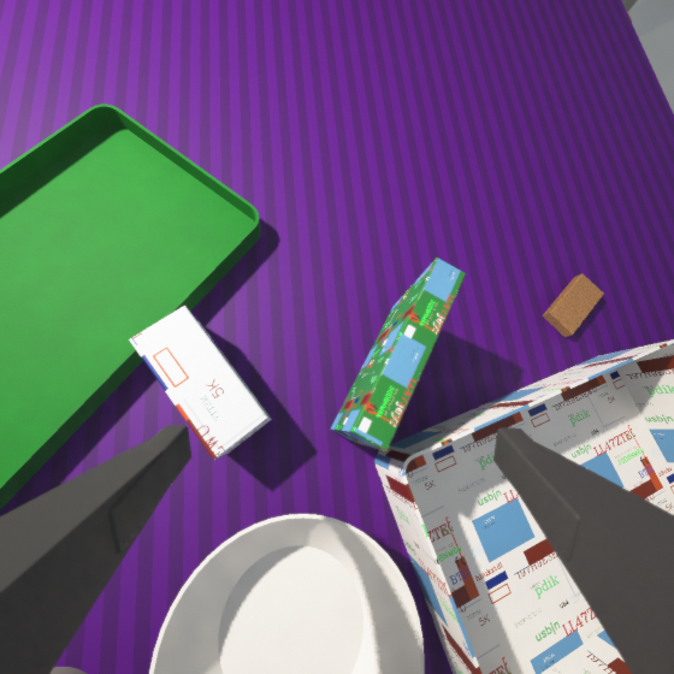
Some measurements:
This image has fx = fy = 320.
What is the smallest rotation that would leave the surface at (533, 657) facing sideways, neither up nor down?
90°
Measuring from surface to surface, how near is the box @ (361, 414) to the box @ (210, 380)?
1.5 inches
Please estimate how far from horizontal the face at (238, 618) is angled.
0°
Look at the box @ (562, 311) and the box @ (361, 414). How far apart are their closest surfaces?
4.3 inches
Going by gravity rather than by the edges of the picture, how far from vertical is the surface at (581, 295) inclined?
90°
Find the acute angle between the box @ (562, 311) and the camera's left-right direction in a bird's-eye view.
44°
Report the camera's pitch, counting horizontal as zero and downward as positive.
73°
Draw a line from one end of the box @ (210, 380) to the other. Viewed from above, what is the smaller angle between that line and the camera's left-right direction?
51°
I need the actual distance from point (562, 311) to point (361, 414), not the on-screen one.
8.2 inches
